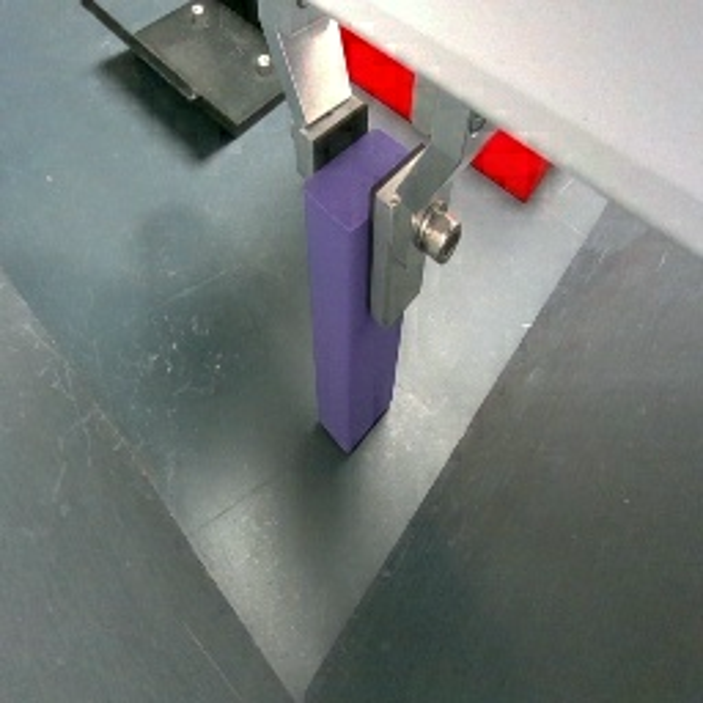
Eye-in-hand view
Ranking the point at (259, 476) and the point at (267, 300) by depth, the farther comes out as the point at (267, 300).
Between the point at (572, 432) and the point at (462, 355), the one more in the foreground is the point at (572, 432).
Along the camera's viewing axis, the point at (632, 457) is 13.6 centimeters out.
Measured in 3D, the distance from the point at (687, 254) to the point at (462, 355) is 10.3 centimeters.
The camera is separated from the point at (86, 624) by 13.0 centimeters.
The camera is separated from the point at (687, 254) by 18.7 centimeters.
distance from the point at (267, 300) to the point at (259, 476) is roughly 7.5 centimeters
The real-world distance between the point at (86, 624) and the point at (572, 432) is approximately 17.1 centimeters.
